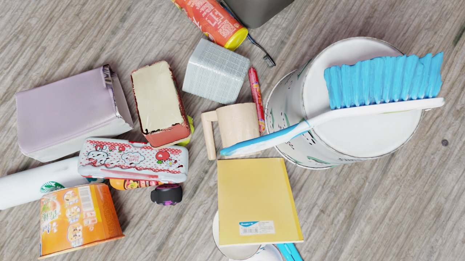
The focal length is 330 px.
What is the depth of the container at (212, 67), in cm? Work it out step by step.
Opposite edges: (187, 62), (242, 85)
Actual span ≈ 12.1 cm
Apparent span = sqrt((242 - 187)^2 + (85 - 62)^2) = 60 px
Depth = focal length * actual span / apparent span = 330 * 12.1 / 60 = 66.5 cm
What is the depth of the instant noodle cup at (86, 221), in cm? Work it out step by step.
Opposite edges: (38, 257), (124, 235)
Actual span ≈ 17.0 cm
Apparent span = sqrt((124 - 38)^2 + (257 - 235)^2) = 89 px
Depth = focal length * actual span / apparent span = 330 * 17.0 / 89 = 63.0 cm
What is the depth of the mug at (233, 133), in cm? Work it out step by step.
Opposite edges: (204, 135), (258, 126)
Actual span ≈ 11.4 cm
Apparent span = sqrt((258 - 204)^2 + (135 - 126)^2) = 55 px
Depth = focal length * actual span / apparent span = 330 * 11.4 / 55 = 68.4 cm
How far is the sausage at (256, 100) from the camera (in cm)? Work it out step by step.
Opposite edges: (251, 66), (263, 132)
Actual span ≈ 14.4 cm
Apparent span = sqrt((263 - 251)^2 + (132 - 66)^2) = 67 px
Depth = focal length * actual span / apparent span = 330 * 14.4 / 67 = 70.9 cm
